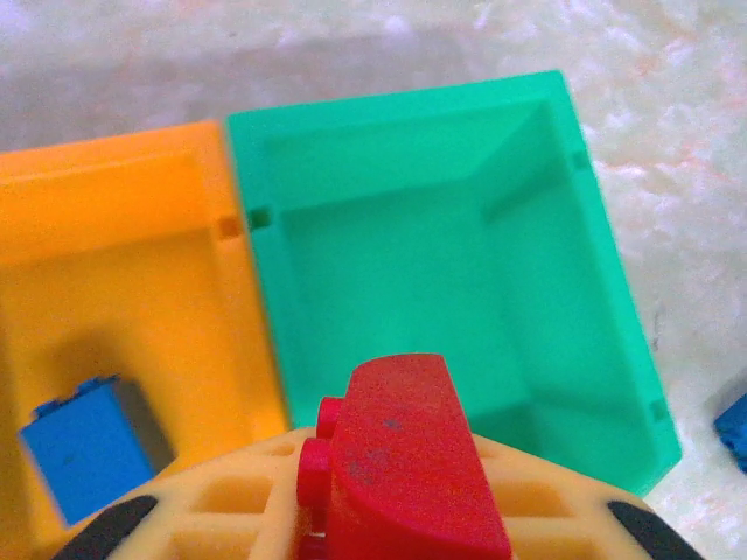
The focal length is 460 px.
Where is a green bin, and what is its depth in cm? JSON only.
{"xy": [444, 268], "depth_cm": 22.6}
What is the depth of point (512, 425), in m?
0.221
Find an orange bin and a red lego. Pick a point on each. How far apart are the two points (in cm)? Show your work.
Orange bin: pixel (117, 268), depth ≈ 20.1 cm
Red lego: pixel (403, 461), depth ≈ 6.2 cm
Offset in the image plane ≈ 12.1 cm
Depth offset = 20.1 - 6.2 = 13.9 cm
Straight-line distance = √(offset in the image plane² + depth offset²) = √(12.1² + 13.9²) = 18.4 cm
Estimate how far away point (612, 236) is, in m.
0.159
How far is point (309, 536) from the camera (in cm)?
7.2
